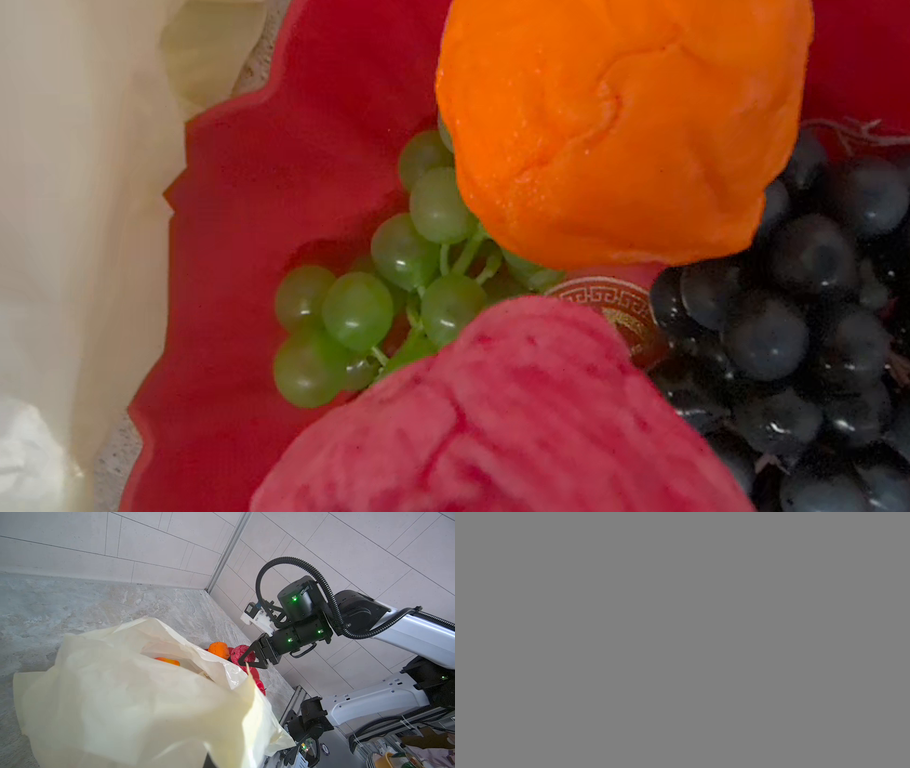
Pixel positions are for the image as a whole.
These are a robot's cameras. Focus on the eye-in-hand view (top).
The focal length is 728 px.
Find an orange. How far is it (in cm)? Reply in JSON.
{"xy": [617, 70], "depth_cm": 11.7}
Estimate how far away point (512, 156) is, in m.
0.129
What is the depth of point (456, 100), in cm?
13.7
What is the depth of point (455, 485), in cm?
7.3
